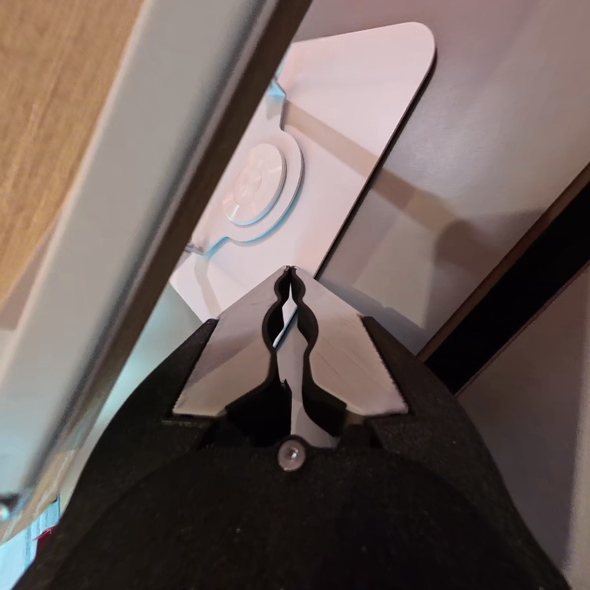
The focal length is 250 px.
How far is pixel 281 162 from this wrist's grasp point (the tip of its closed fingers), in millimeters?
85

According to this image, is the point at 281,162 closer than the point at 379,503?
No

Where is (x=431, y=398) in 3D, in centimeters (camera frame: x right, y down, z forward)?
(3.7, 2.8, 6.7)

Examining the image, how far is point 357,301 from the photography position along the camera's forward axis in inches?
5.13

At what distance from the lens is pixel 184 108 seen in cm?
4.2

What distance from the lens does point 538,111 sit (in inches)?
3.89

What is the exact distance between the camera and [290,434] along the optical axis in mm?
140

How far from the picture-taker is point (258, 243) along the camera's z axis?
18.2cm

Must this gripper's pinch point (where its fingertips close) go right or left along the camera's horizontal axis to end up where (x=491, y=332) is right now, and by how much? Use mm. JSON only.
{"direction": "right", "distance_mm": 76}

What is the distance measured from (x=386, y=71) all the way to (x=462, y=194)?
0.094m

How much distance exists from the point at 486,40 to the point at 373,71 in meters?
0.056

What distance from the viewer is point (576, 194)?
0.289 ft

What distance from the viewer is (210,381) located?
0.071 metres

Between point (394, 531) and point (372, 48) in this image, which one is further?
point (372, 48)

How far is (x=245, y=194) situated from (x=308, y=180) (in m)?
0.058

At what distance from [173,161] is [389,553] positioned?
0.075m

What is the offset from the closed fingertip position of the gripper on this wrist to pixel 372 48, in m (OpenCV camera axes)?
(0.048, -0.138, 0.001)

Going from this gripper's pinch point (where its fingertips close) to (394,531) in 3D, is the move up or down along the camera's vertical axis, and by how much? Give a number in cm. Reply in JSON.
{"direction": "down", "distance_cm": 5.4}

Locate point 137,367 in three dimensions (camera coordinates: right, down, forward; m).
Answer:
(-0.170, 0.078, 0.267)

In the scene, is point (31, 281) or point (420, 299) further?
point (420, 299)

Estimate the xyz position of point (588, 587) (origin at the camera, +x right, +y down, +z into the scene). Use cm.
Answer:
(8.5, 8.4, 7.1)

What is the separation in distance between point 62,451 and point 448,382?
0.128 meters

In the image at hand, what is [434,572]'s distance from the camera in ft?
0.124

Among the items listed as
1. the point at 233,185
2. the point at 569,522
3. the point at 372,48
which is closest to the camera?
the point at 569,522

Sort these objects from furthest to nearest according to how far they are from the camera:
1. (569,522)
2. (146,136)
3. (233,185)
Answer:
1. (233,185)
2. (569,522)
3. (146,136)

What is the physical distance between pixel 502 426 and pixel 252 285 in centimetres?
14.8

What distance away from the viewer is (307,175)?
0.168 m
